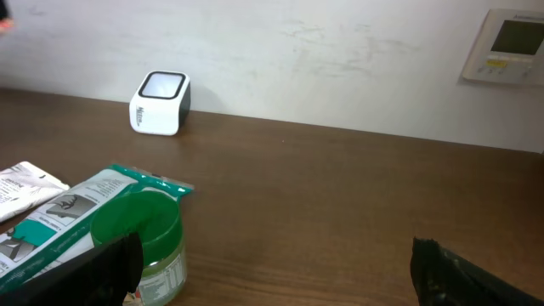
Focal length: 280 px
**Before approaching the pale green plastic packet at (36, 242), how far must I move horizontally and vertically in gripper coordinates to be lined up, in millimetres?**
left: 227 mm, then down: 119 mm

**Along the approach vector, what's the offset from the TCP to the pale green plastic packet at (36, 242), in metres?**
0.131 m

